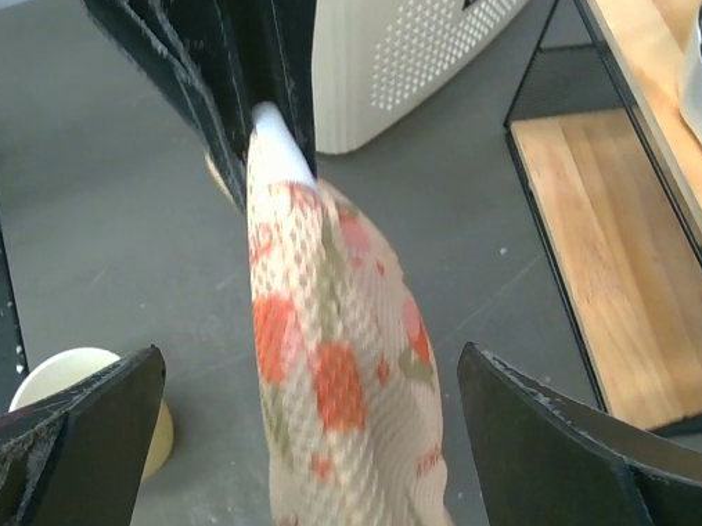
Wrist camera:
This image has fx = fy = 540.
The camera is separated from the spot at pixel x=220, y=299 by 18 in.
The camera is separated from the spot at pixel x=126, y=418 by 5 in.
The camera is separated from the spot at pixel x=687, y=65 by 12 in.
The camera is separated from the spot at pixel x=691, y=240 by 12 in.
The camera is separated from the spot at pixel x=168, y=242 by 19 in.
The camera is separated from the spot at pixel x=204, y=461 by 15 in.
